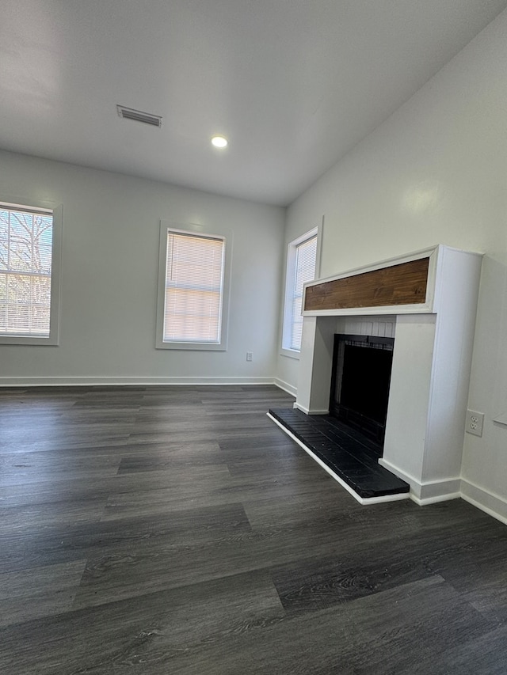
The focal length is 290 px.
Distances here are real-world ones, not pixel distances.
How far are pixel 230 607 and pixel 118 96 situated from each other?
3443 millimetres

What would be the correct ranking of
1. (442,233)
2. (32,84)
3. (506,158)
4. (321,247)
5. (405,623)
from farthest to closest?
(321,247)
(32,84)
(442,233)
(506,158)
(405,623)

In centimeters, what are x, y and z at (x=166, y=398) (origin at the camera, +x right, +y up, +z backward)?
(-105, -74, -351)

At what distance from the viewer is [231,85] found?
2.26 m

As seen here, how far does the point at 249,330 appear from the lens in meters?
4.52

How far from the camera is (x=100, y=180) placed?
3771 mm

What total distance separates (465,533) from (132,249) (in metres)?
4.26

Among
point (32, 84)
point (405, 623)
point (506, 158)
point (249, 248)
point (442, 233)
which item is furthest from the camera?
point (249, 248)

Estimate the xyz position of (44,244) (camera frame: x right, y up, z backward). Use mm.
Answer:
(-2653, 1178, -3701)

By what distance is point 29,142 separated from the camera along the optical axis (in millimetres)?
3213

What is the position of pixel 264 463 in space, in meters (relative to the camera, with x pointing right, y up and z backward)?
(0.07, -0.87, -2.02)

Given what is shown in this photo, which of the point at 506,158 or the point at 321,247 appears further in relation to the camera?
the point at 321,247

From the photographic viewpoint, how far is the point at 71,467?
6.04ft

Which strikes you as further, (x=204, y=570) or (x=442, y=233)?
(x=442, y=233)

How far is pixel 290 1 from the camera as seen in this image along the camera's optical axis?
65.7 inches

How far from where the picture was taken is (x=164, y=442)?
227 centimetres

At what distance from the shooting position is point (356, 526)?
4.71 ft

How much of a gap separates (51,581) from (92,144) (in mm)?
3792

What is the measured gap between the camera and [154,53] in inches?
79.9

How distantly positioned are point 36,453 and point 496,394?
289cm

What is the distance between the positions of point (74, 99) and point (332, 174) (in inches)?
101

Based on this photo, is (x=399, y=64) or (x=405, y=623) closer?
(x=405, y=623)

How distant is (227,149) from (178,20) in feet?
4.35
